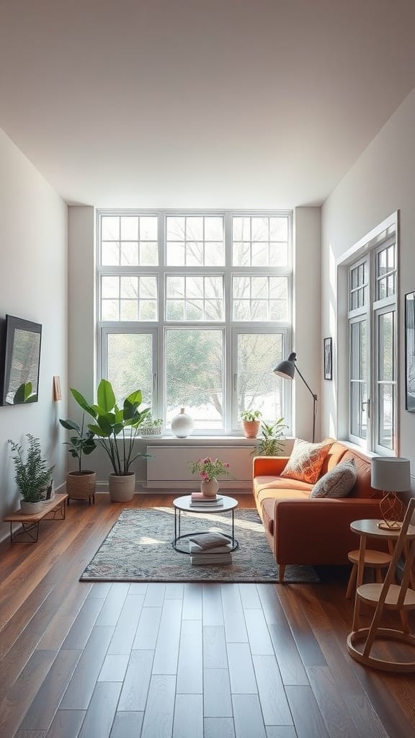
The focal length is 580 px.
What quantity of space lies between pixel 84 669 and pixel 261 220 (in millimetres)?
5703

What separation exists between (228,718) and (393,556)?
3.55 ft

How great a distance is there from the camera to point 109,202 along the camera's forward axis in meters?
6.78

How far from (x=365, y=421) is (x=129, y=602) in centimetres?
291

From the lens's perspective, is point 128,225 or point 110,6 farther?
point 128,225

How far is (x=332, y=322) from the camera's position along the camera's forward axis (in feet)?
20.6

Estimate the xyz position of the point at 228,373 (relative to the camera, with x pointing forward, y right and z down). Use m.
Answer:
(7.10, 0.26, 0.06)

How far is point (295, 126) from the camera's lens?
15.2ft

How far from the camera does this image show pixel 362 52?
3549mm

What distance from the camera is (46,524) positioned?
5438 mm

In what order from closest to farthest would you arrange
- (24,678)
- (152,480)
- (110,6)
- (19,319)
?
(24,678) < (110,6) < (19,319) < (152,480)

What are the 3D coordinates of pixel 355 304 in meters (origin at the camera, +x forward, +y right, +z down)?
(5.79, 1.49, -0.65)

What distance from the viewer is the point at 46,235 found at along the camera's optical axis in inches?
238

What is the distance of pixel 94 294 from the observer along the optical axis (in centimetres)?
697

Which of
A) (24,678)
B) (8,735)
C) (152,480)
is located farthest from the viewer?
(152,480)

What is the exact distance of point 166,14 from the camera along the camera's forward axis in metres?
3.23

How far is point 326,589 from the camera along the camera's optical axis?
3762 mm

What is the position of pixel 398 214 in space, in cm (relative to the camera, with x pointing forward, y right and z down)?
(416, 138, -112)

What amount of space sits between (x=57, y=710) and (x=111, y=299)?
17.5ft

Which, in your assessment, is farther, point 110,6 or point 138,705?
point 110,6

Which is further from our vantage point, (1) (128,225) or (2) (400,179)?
(1) (128,225)

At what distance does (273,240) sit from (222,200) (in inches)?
35.1

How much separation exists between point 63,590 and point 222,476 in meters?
3.23
